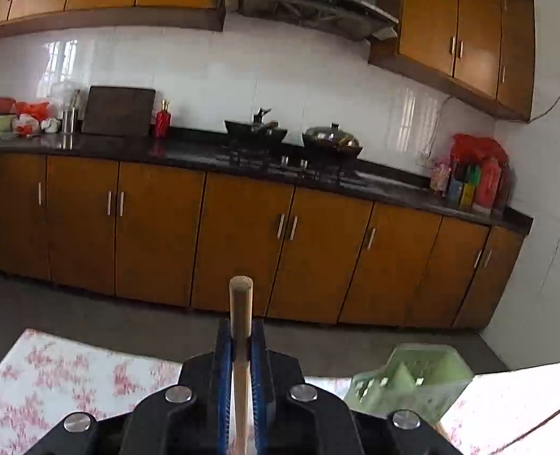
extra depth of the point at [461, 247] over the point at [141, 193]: 0.30m.
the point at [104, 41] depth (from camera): 1.52m.
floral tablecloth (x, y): [50, 390]
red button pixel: No red button in this image.
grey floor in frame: 1.
